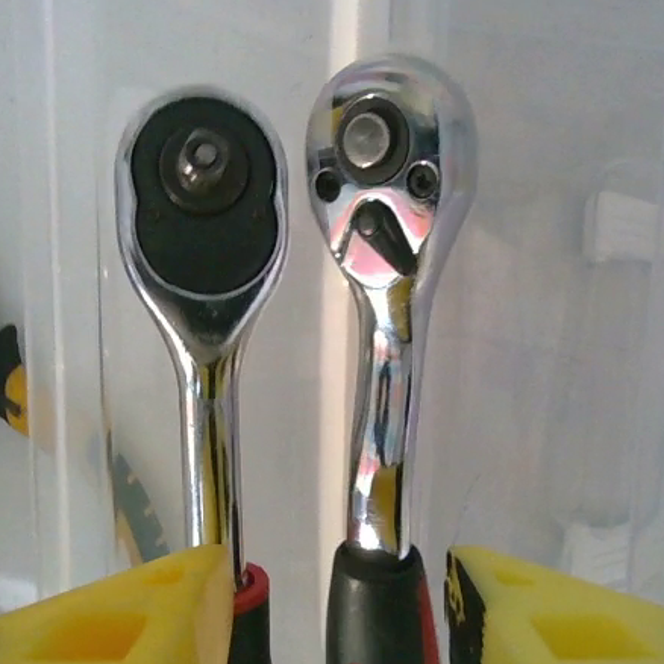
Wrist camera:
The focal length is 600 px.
displacement to the chrome-headed ratchet at (375, 259), fingertip origin, gripper axes Answer: 0.6 centimeters right, 4.4 centimeters up and 2.4 centimeters forward.
how far left-right is the dark-headed ratchet at (203, 214) relative to the hand Answer: 2.1 centimeters left.
From the wrist camera's point of view, how high or low is the dark-headed ratchet at (203, 214) relative to the gripper's aim? Answer: 5.1 centimeters up.
How much more must the gripper move forward for its fingers to be level with the dark-headed ratchet at (203, 214)? Answer: Approximately 2.4 centimeters.
